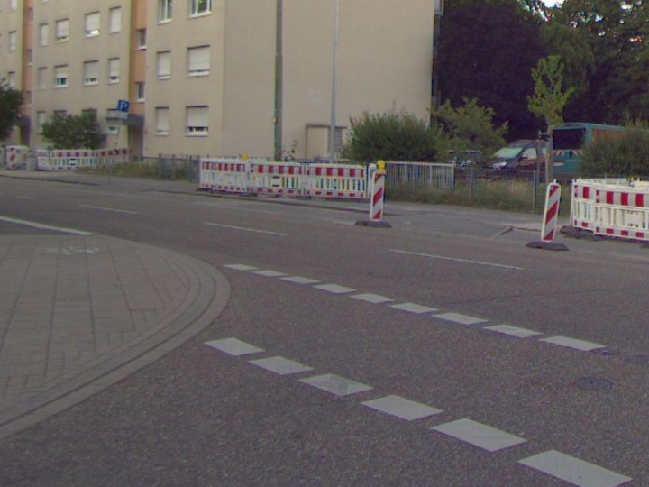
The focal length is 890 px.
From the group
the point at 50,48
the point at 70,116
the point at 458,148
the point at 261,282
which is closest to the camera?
the point at 261,282

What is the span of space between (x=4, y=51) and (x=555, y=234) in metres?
60.2

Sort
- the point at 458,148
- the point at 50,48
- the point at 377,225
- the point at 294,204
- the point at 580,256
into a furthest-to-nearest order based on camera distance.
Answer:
the point at 50,48
the point at 458,148
the point at 294,204
the point at 377,225
the point at 580,256

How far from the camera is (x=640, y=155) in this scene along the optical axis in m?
22.8

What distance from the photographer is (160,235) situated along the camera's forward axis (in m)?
13.8

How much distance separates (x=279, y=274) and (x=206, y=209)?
11.2m

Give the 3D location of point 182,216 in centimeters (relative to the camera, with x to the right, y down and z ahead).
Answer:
(-258, -52, 1799)

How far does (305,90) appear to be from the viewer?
45.1m

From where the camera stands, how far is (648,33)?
173 ft

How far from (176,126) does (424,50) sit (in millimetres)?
13588

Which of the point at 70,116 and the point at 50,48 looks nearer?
the point at 70,116

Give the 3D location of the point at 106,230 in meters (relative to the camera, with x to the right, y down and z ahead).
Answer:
(-3.08, -0.21, 14.19)

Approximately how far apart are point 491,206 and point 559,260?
10.8 meters

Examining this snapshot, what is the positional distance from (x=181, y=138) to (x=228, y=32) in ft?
20.0

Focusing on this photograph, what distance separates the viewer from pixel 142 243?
12626mm

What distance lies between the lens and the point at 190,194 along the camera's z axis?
26.5 meters

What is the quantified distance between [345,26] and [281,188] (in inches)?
768

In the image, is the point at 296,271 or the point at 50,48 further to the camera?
the point at 50,48

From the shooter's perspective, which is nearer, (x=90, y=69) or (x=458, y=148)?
(x=458, y=148)

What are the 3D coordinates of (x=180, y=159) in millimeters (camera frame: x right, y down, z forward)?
(-6270, -3731, 42759)

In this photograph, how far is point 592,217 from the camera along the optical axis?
17.6 metres

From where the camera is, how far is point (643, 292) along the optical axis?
878 centimetres

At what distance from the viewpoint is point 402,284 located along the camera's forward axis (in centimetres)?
903
